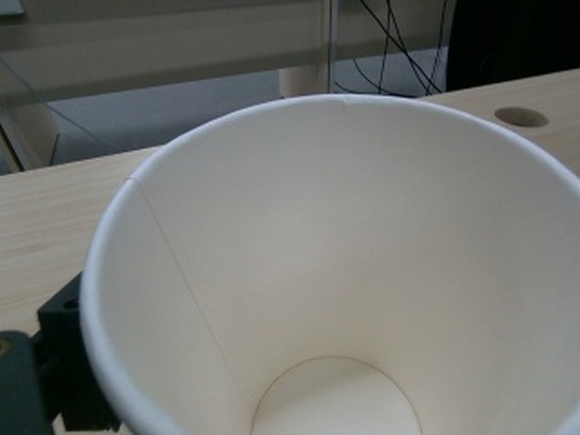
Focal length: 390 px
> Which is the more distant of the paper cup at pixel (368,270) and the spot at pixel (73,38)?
the spot at pixel (73,38)
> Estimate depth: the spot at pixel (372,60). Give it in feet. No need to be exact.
5 feet
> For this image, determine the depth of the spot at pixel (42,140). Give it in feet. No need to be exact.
5 feet
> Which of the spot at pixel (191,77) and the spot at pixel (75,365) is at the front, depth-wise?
the spot at pixel (75,365)
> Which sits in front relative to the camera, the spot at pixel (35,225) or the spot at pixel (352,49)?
the spot at pixel (35,225)
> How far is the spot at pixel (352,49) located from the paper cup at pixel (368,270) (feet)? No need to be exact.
5 feet
